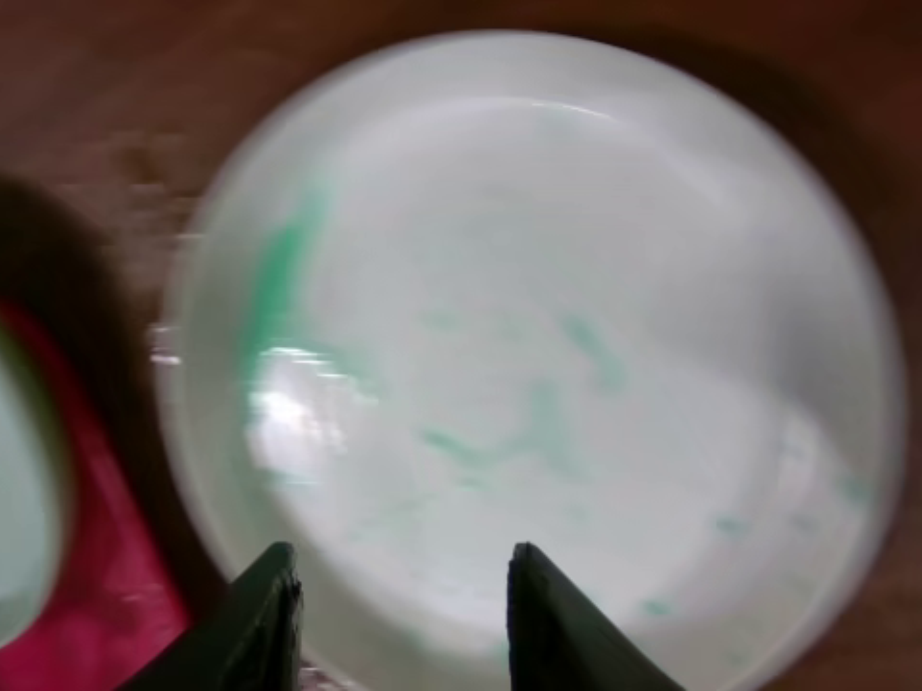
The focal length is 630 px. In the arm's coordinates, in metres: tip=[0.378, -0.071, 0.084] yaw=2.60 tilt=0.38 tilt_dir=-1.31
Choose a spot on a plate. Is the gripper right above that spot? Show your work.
Plate: pixel (531, 334)
Going straight down, the gripper lands at: (489, 418)
Error right in the image ≈ 0.011 m
Error up in the image ≈ 0.024 m
Image right, in the arm's axes = (cos(yaw), sin(yaw)) = (cos(2.60), sin(2.60)) = (-0.857, 0.516)
Image up, in the arm's axes = (-sin(yaw), cos(yaw)) = (-0.516, -0.857)
Move = error right × image right + error up × image up = 0.011 × (-0.857, 0.516) + 0.024 × (-0.516, -0.857) = (-0.022, -0.015) m
Target = tip + move = (0.378, -0.071) + (-0.022, -0.015) = (0.356, -0.086) m
Distance to move = √((-0.022)² + (-0.015)²) = 0.027 m
Lined up (within 0.02 m)? 0.027 ≥ 0.02, so no
